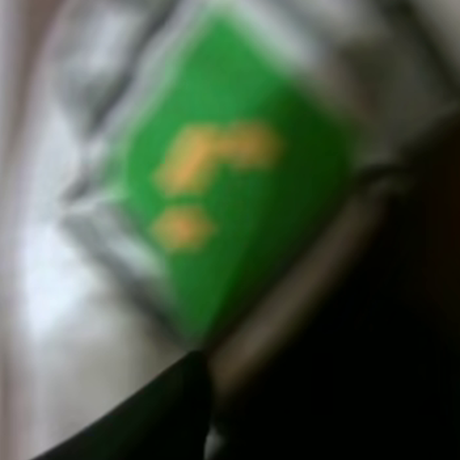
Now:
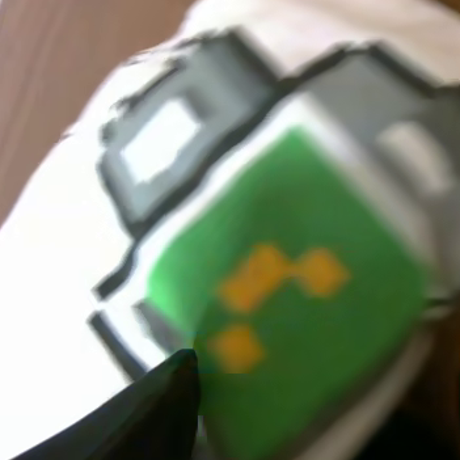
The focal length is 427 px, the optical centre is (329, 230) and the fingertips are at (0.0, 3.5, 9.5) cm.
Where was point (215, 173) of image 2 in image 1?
[144, 63]
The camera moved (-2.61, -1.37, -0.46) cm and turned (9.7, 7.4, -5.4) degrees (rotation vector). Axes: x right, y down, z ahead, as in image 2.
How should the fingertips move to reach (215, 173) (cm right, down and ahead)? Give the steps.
Same point in image 1: (144, 63)
Lens distortion: small
With the camera's turn undone = (144, 63) rotated by (-9.7, -7.4, 5.4) degrees = (101, 115)
Shift in x = 101 - 215 = -114 px
Pixels from centre = 101 - 329 = -228 px
Depth = (focal length × move right - pixels from centre × move ahead) / shift = (427 × (-2.61) - (-228) × (-0.46)) / (-114) = (-1114.47 - 104.88) / (-114) = -1219.35 / (-114) = 10.7 cm
Right of the camera = (x - centre x) × depth / focal length = (215 - 329) × 10.7 / 427 = -2.9 cm
Down from the camera = (y - centre y) × depth / focal length = (173 - 230) × 10.7 / 427 = -1.4 cm
Offset = (right, down, depth) - fingertips = (-2.9, -1.4, 10.7) - (0.0, 3.5, 9.5) = (-2.9, -4.9, 1.2) cm
If I closed now, would that point be between the fingertips? no
